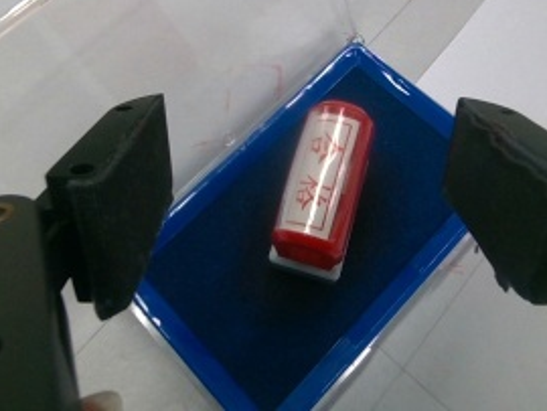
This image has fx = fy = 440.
Query: Is the red cylindrical stamp at (321, 189) narrow enough for the fingers, given they open to 2.3 in?
Result: Yes.
Query: Which vertical direction in the frame gets the red cylindrical stamp at (321, 189) over to the small case at (256, 320)?
Result: Down.
